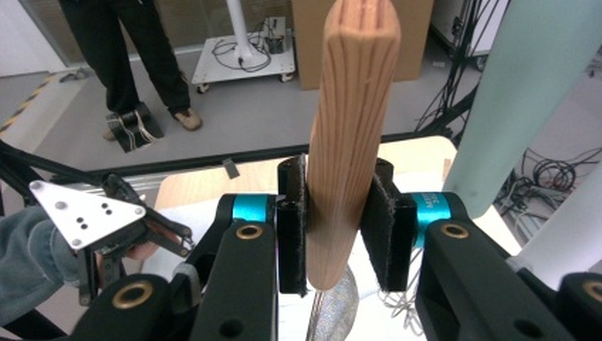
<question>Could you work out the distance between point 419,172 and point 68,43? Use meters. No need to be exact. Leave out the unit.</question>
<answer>2.9</answer>
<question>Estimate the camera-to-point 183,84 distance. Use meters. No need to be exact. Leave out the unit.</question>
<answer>1.6</answer>
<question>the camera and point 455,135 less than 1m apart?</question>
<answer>no</answer>
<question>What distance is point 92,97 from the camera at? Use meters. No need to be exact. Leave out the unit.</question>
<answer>2.1</answer>
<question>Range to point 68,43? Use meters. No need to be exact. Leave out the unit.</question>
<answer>2.4</answer>
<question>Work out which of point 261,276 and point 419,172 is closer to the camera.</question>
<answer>point 261,276</answer>
